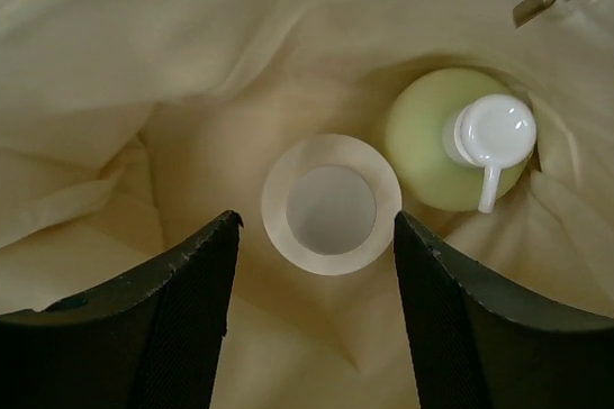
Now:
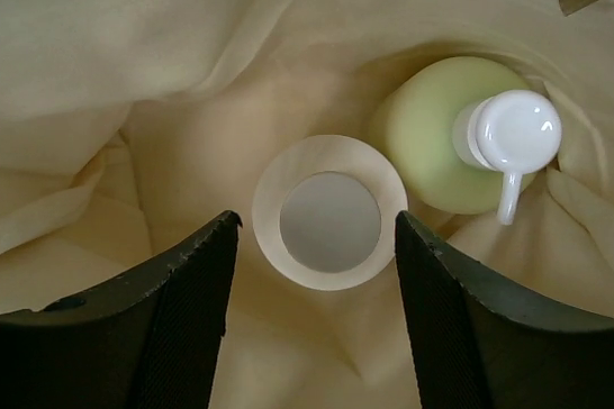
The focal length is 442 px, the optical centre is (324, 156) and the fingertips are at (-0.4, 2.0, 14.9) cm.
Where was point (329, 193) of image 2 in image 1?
[331, 182]
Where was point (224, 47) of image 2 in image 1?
[241, 54]
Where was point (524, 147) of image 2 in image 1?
[502, 144]
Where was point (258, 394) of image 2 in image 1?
[261, 377]
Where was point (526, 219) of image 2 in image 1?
[513, 218]
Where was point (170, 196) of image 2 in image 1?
[183, 193]
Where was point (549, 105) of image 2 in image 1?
[524, 107]
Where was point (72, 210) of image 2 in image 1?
[98, 200]
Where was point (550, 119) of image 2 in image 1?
[524, 118]
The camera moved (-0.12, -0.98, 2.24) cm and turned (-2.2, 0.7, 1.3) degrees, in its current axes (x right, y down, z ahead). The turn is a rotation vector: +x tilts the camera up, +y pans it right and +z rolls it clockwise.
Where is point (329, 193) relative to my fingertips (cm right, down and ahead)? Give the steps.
Same point in image 1: (331, 182)
Lens distortion: small
With the camera's turn undone = (331, 182) rotated by (2.2, -0.7, -1.3) degrees = (326, 165)
Shift in y = 165 - 193 = -28 px
Pixels from centre = 165 - 156 = 9 px
Depth = (focal length * move down - pixels from centre * move ahead) / shift = (442 * (-0.98) - 9 * 2.24) / (-28) = (-433.16 - 20.16) / (-28) = -453.32 / (-28) = 16.2 cm
Right of the camera = (x - centre x) * depth / focal length = (329 - 324) * 16.2 / 442 = 0.2 cm
Down from the camera = (y - centre y) * depth / focal length = (193 - 156) * 16.2 / 442 = 1.4 cm
Offset = (right, down, depth) - fingertips = (0.2, 1.4, 16.2) - (-0.4, 2.0, 14.9) = (0.6, -0.6, 1.3) cm
Would the fingertips close on that exact spot? maybe
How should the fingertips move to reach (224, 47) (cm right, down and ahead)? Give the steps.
Same point in image 1: (241, 54)
Lens distortion: small
With the camera's turn undone = (241, 54) rotated by (2.2, -0.7, -1.3) degrees = (232, 38)
Shift in y = 38 - 47 = -9 px, too small to triangulate
Estimated depth: about 17.1 cm
Right of the camera = (x - centre x) * depth / focal length = (224 - 324) * 17.1 / 442 = -3.9 cm
Down from the camera = (y - centre y) * depth / focal length = (47 - 156) * 17.1 / 442 = -4.2 cm
Offset = (right, down, depth) - fingertips = (-3.9, -4.2, 17.1) - (-0.4, 2.0, 14.9) = (-3.5, -6.2, 2.2) cm
Would the fingertips close on that exact spot? no
